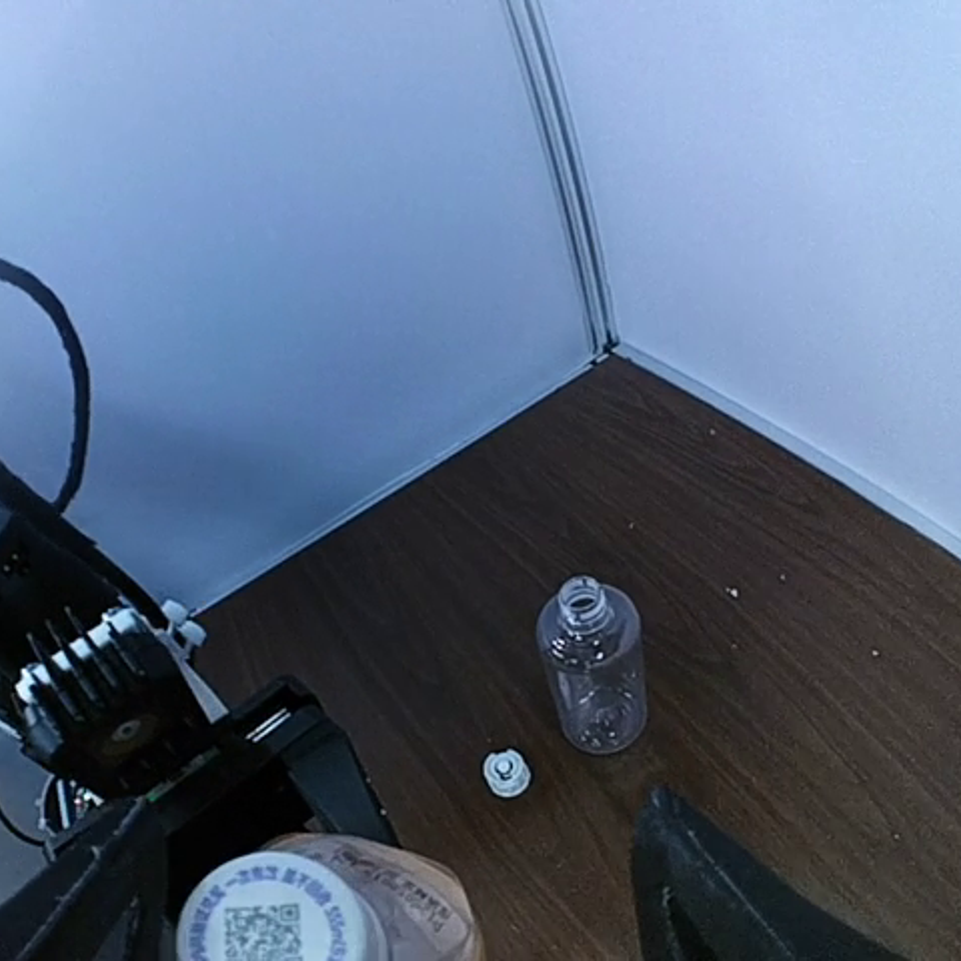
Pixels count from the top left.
fingertip plane to the bottle at <589, 625>:
26 centimetres
gripper lateral delta to the white cap at <265, 901>:
2 centimetres left
lateral correction for the bottle at <589, 625>:
12 centimetres right
